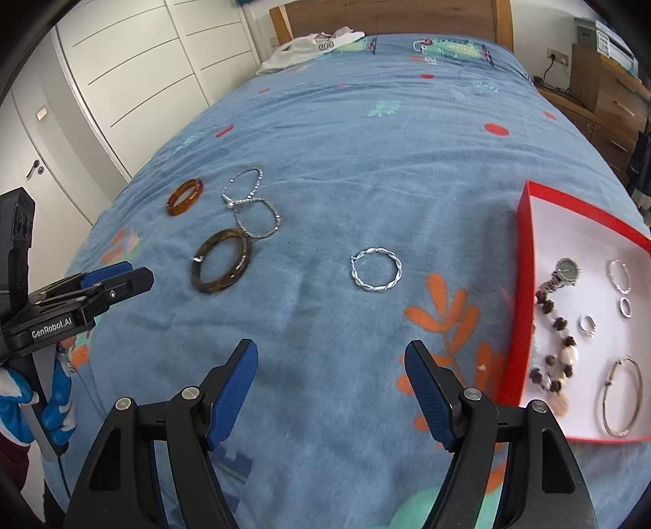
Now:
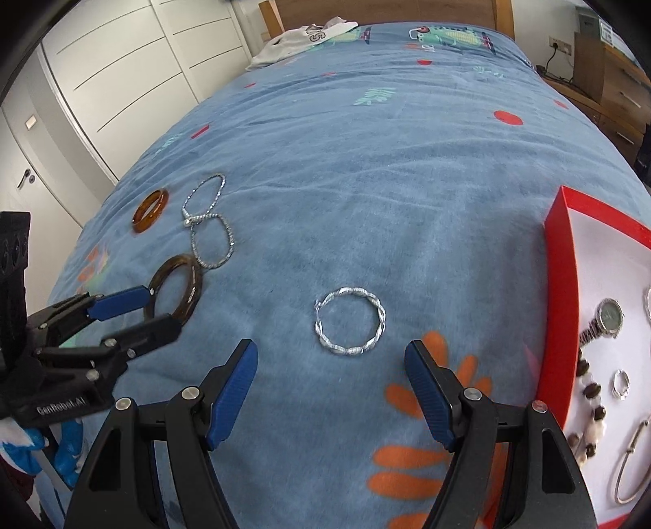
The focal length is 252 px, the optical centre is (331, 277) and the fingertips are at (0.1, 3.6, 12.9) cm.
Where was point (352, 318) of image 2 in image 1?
[378, 268]
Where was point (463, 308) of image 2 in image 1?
[454, 260]
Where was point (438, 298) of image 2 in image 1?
[437, 254]
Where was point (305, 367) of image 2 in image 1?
[346, 299]
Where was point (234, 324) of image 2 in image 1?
[286, 275]
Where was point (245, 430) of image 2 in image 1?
[299, 349]
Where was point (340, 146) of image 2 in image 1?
[359, 150]
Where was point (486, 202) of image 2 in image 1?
[472, 194]
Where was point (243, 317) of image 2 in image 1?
[293, 270]
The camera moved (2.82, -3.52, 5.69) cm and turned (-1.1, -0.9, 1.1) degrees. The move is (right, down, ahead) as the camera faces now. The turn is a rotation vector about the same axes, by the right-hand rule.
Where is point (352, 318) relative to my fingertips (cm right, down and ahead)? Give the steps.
Match in image 1: (378, 268)
Lens distortion: small
Corrected for the turn = (378, 268) rotated by (1.1, 0.9, -1.1) degrees = (382, 262)
Parallax in y = 262 - 318 = -56 px
Pixels from centre = 262 - 277 = -15 px
Depth = (focal length * move down - pixels from centre * move ahead) / parallax = (252 * (-3.52) - (-15) * 5.69) / (-56) = (-887.04 - (-85.35)) / (-56) = -801.69 / (-56) = 14.3 cm
Right of the camera = (x - centre x) * depth / focal length = (352 - 331) * 14.3 / 252 = 1.2 cm
Down from the camera = (y - centre y) * depth / focal length = (318 - 277) * 14.3 / 252 = 2.3 cm
From the fingertips = (right, down, depth) - fingertips = (1.2, 2.3, 14.3) - (0.1, 3.6, 12.9) = (1.1, -1.3, 1.4) cm
Would the fingertips close on that exact spot? no
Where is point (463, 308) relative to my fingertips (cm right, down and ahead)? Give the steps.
Match in image 1: (454, 260)
Lens distortion: too large to triangulate
Depth: about 12.2 cm
Right of the camera: about 7.1 cm
Down from the camera: about 1.6 cm
From the fingertips = (right, down, depth) - fingertips = (7.1, 1.6, 12.2) - (0.1, 3.6, 12.9) = (7.0, -2.0, -0.7) cm
Would the fingertips close on that exact spot? no
